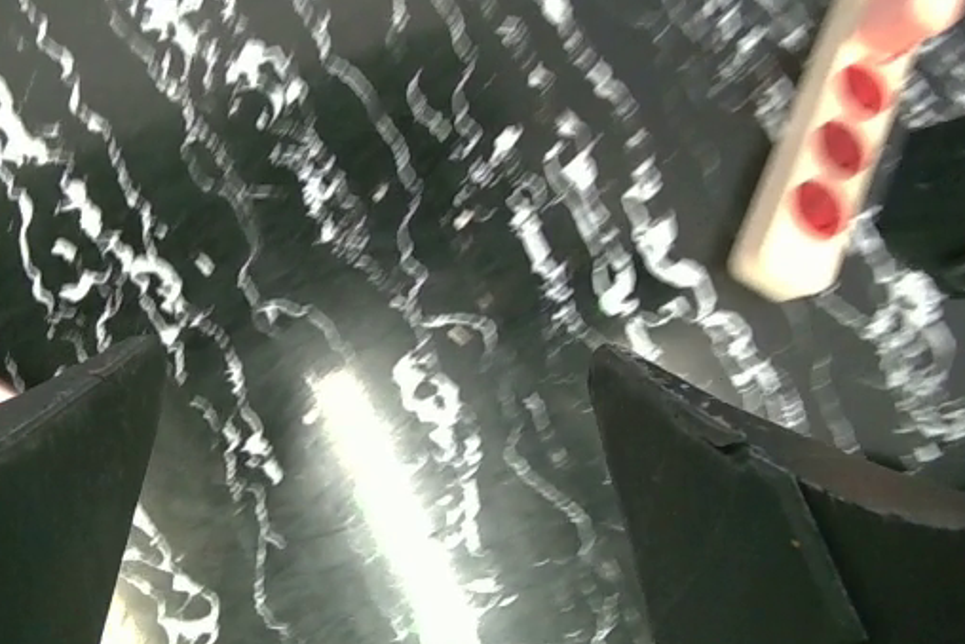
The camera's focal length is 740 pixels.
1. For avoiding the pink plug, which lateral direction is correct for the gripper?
Left
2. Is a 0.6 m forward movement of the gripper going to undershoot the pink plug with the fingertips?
No
